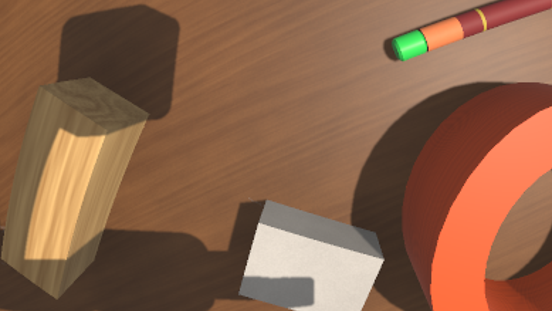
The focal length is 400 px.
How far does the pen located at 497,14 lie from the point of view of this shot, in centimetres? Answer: Approx. 12.5 centimetres
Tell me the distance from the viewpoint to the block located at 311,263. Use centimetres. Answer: Approx. 14.1 centimetres
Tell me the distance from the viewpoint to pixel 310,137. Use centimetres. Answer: Approx. 15.4 centimetres
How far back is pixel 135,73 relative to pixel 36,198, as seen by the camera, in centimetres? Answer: Approx. 2.1 centimetres
